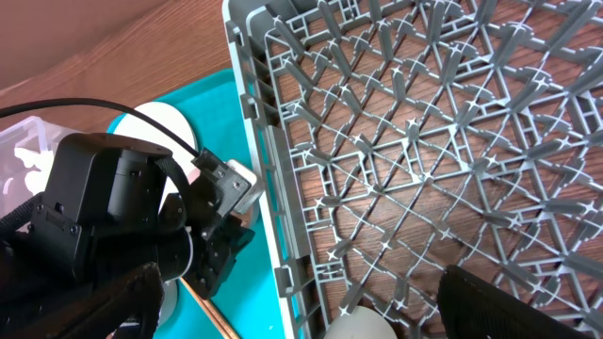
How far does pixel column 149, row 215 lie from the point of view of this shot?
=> 22.4 centimetres from the camera.
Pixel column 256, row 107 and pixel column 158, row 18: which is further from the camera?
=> Farther: pixel column 158, row 18
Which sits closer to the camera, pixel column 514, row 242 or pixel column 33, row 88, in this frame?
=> Pixel column 514, row 242 is closer.
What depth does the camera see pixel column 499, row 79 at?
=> It's 32.9 centimetres away.
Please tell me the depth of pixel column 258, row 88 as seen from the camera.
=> 37.9 centimetres from the camera.
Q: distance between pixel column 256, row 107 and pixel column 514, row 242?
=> About 31.3 centimetres.
